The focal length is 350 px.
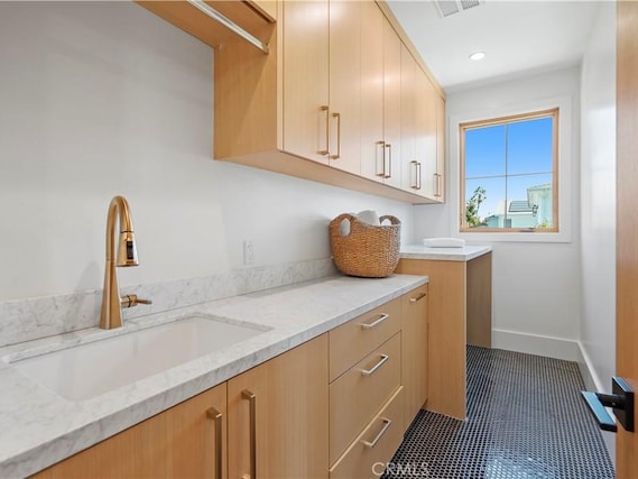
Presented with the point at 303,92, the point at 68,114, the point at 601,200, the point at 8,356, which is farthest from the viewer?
the point at 601,200

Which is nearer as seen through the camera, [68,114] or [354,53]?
[68,114]

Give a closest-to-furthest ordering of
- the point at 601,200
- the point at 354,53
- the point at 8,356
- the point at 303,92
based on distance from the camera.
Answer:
the point at 8,356 → the point at 303,92 → the point at 354,53 → the point at 601,200

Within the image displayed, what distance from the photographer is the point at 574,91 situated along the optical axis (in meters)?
2.97

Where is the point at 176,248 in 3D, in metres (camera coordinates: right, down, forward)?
(-0.53, 0.03, 1.27)

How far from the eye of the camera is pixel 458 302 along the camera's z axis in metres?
2.04

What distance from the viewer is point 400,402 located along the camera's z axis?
1706 mm

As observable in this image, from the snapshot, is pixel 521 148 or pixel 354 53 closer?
pixel 354 53

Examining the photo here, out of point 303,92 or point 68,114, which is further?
point 303,92

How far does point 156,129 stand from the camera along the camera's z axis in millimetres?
1200

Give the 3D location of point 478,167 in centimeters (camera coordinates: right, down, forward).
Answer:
(155, -70, 345)

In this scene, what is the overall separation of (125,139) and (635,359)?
138 centimetres

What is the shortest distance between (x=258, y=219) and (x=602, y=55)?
2.15 meters

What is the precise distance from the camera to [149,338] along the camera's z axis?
42.1 inches

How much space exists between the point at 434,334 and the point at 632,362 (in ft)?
5.05

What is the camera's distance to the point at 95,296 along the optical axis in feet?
3.32

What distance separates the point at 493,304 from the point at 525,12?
2326 mm

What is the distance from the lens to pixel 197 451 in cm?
66

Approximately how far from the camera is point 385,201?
117 inches

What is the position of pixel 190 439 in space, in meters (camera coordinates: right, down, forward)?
(-0.24, 0.38, 0.65)

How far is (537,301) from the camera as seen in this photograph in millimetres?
3140

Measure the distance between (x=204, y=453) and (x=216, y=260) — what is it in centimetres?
84

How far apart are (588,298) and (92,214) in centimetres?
303
